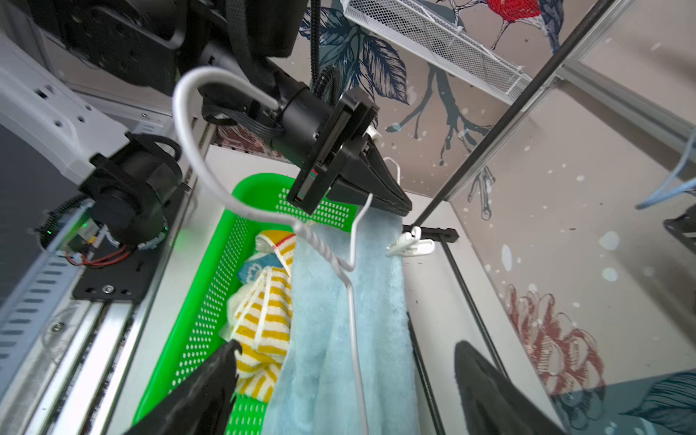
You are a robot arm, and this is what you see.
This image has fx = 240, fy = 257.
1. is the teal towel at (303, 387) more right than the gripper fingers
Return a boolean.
false
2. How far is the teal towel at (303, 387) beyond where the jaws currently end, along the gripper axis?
96 millimeters
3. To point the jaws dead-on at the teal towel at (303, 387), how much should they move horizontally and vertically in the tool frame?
48 millimeters to the left; 186 millimeters down
